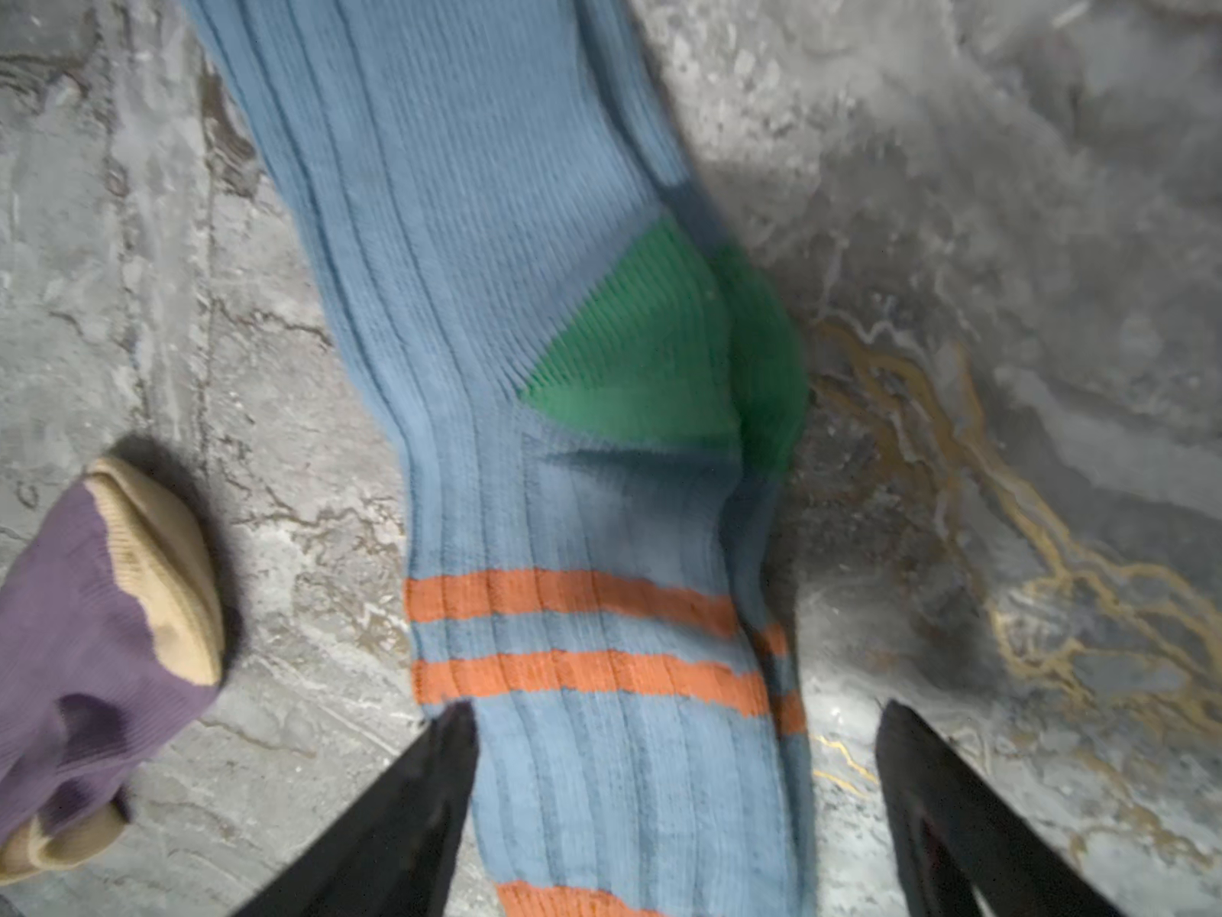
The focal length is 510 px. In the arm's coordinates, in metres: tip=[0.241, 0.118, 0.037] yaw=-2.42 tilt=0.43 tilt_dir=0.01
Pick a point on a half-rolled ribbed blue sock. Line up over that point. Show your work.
Half-rolled ribbed blue sock: at (528, 313)
Going straight down, the gripper lands at: (696, 686)
Offset right in the image ≈ -0.037 m
Offset up in the image ≈ 0.073 m
Image right, in the arm's axes = (cos(yaw), sin(yaw)) = (cos(-2.42), sin(-2.42)) = (-0.751, -0.661)
Image up, in the arm's axes = (-sin(yaw), cos(yaw)) = (0.661, -0.751)
Move = offset right × image right + offset up × image up = -0.037 × (-0.751, -0.661) + 0.073 × (0.661, -0.751) = (0.076, -0.030) m
Target = tip + move = (0.241, 0.118) + (0.076, -0.030) = (0.317, 0.088) m
Distance to move = √(0.076² + (-0.030)²) = 0.082 m
Lined up to begin with (within 0.02 m)? 0.082 ≥ 0.02, so no
